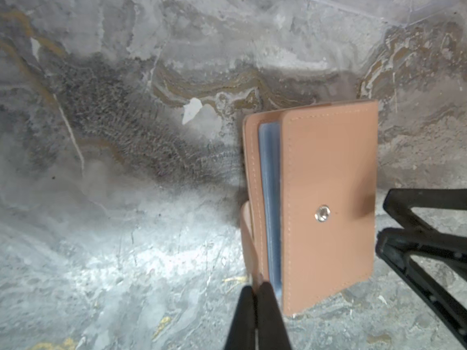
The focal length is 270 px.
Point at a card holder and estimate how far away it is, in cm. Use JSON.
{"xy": [322, 230], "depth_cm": 14.6}
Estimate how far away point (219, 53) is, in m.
0.131
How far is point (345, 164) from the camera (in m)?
0.147
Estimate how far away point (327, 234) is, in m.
0.148
